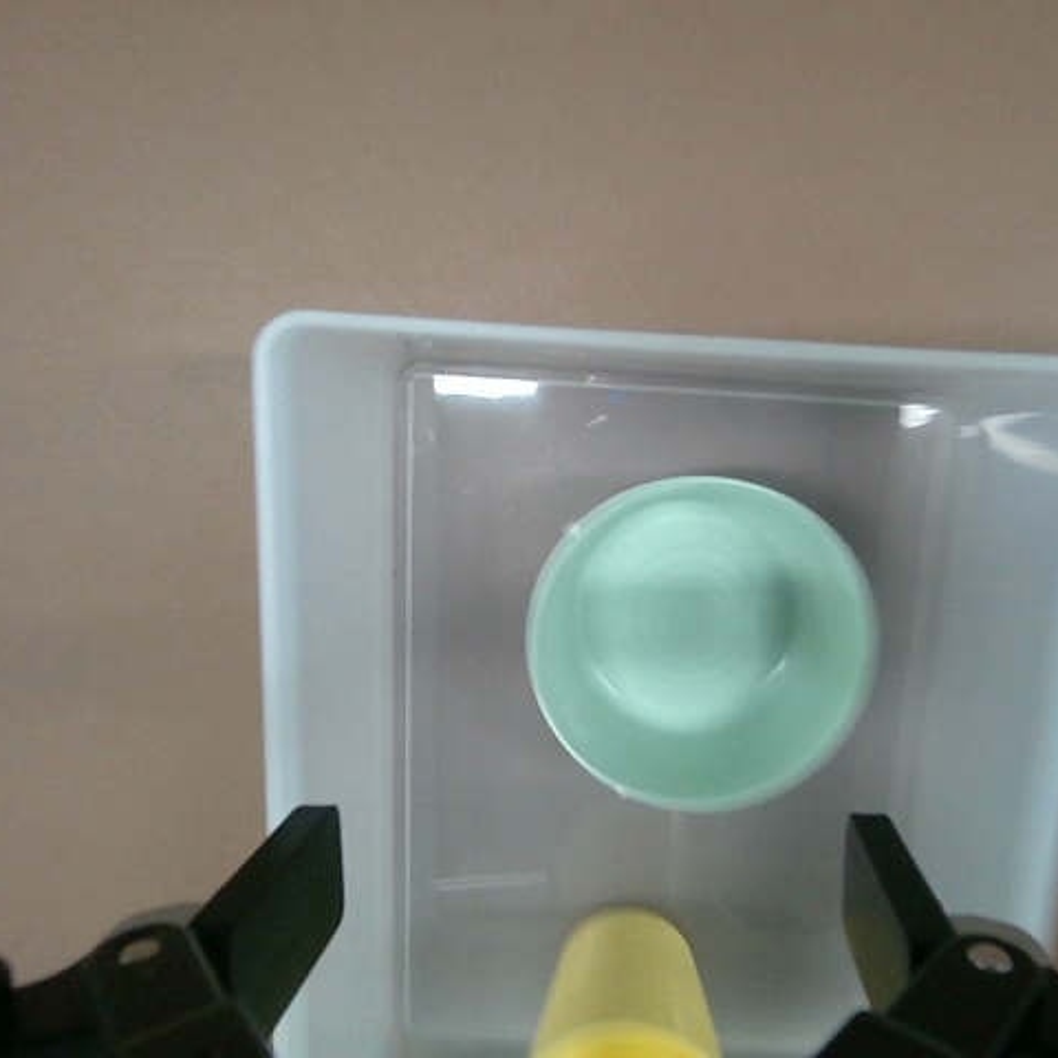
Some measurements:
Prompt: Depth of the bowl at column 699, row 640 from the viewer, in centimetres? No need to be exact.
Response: I'd say 35 centimetres.

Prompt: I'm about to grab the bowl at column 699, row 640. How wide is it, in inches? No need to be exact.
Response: 5 inches, roughly.

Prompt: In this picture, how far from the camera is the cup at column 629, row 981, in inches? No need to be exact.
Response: About 12 inches from the camera.

